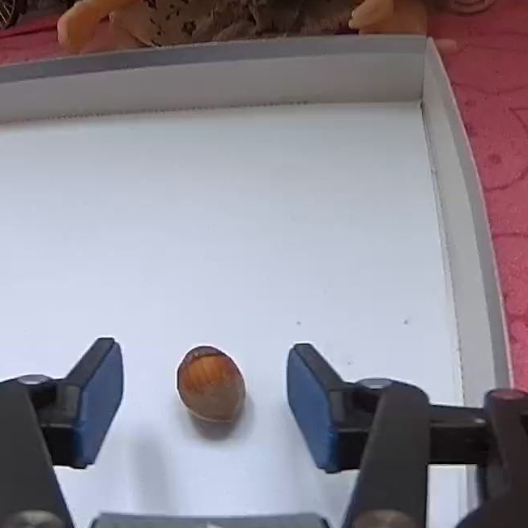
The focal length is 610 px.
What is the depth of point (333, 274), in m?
0.209
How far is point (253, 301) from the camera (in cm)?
20.7
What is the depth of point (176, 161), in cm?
27.0
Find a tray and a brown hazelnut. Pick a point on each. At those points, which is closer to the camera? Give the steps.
Tray: at (155, 218), depth ≈ 24.6 cm
Brown hazelnut: at (210, 381), depth ≈ 17.0 cm
Comparison: 17.0 < 24.6
Closer: brown hazelnut
